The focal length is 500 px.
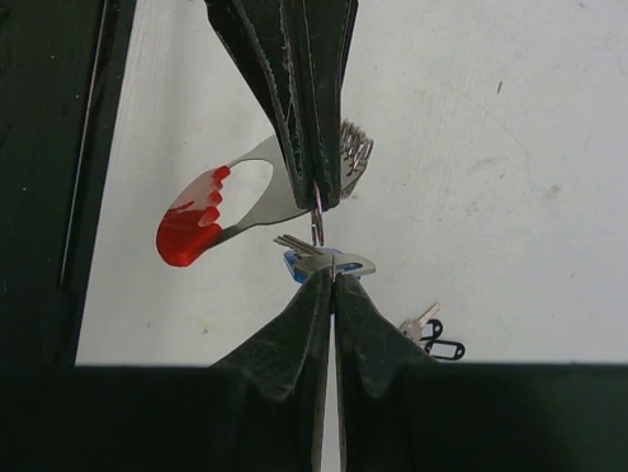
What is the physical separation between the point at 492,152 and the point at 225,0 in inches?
16.03

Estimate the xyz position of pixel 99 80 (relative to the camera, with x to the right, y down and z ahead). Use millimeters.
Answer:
(-181, -132, 426)

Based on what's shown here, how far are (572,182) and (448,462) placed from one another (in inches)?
22.47

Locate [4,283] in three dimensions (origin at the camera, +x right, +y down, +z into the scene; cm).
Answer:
(-26.5, 4.0, 44.1)

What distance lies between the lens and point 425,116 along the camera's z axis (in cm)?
48.1

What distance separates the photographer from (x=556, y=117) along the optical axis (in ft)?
1.664

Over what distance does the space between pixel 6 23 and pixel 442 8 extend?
14.73 inches

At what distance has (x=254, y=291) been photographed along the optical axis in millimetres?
483

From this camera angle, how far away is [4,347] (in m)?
0.451

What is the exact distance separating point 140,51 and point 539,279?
463 mm

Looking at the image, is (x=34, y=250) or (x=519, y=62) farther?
(x=519, y=62)

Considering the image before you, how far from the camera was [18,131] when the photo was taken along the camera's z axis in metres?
0.419

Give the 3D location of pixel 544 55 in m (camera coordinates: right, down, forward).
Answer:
(0.237, -0.186, 0.491)

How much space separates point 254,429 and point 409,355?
41 mm

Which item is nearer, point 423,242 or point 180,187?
point 180,187

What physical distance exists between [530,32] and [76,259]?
485 mm

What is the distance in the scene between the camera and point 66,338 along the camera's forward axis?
0.463 meters

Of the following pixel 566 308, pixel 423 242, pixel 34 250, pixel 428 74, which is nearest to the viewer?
pixel 34 250

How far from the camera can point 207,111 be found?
0.444 m

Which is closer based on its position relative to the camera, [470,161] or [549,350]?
[470,161]

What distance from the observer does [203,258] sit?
470 millimetres

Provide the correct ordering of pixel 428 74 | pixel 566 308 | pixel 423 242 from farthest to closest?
pixel 566 308
pixel 423 242
pixel 428 74

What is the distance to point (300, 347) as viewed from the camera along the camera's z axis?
88mm
